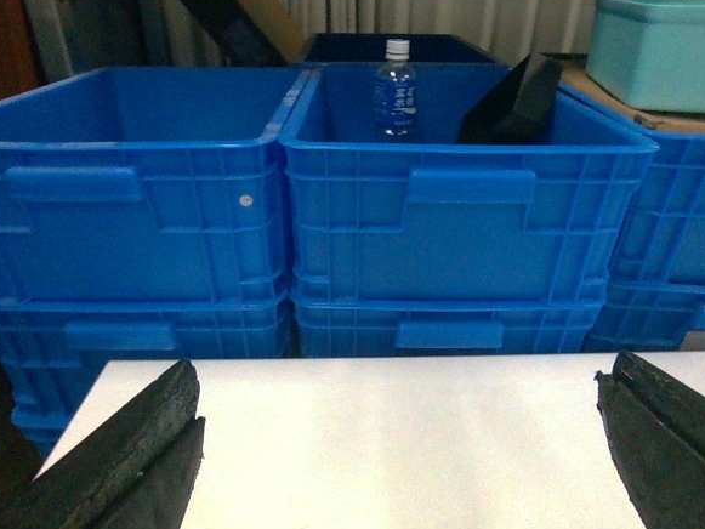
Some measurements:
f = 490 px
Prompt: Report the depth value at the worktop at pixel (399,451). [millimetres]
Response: That's 388 millimetres.

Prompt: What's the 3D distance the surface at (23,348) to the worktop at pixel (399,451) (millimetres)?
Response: My estimate is 391 millimetres.

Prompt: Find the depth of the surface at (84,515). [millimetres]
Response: Roughly 66 millimetres from the viewpoint.

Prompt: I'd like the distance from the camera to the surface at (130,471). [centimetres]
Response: I'd estimate 7.5 centimetres.

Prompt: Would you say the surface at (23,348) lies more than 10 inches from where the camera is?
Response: Yes

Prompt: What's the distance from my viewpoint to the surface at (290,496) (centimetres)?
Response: That's 35.3 centimetres.

